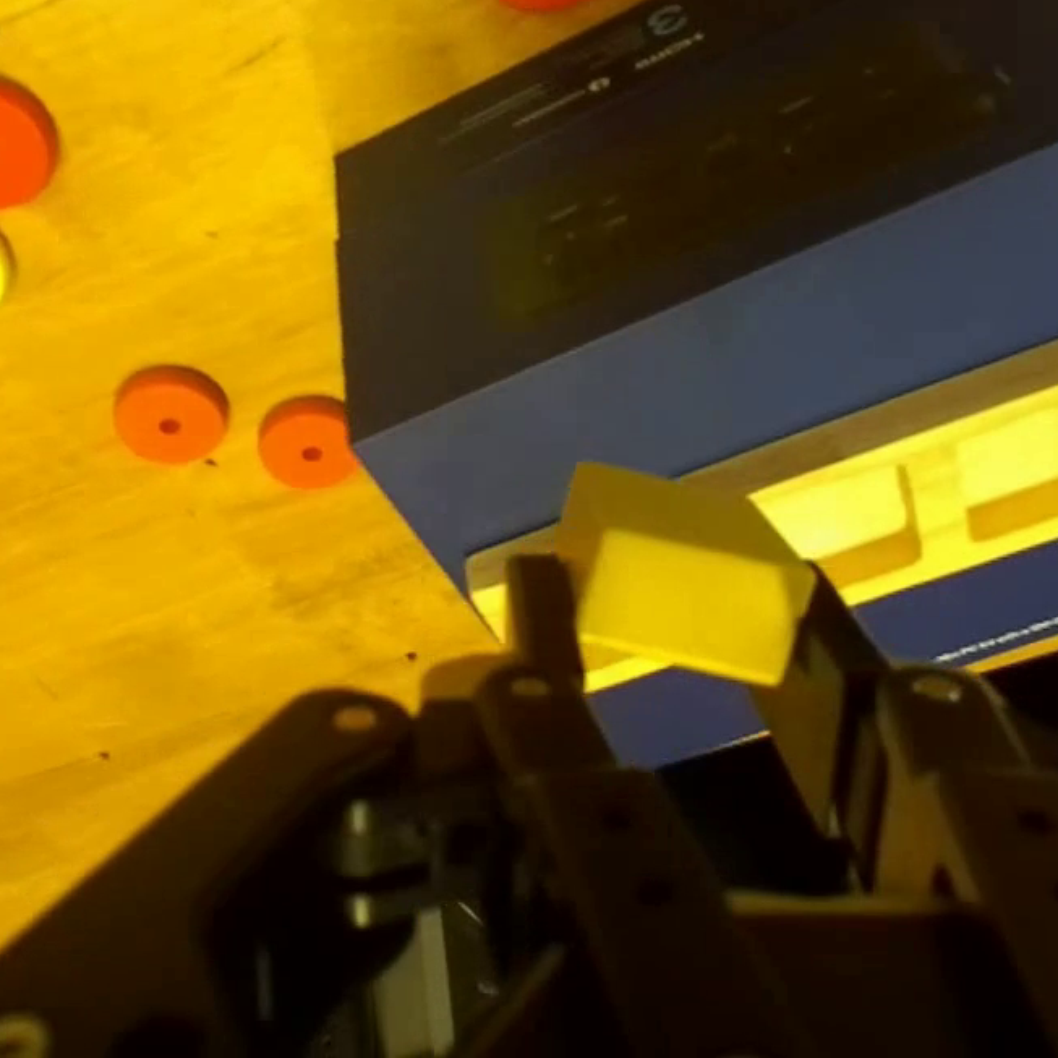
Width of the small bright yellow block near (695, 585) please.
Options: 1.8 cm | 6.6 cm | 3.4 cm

3.4 cm

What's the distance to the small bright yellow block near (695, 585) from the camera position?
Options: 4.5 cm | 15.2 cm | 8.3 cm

15.2 cm

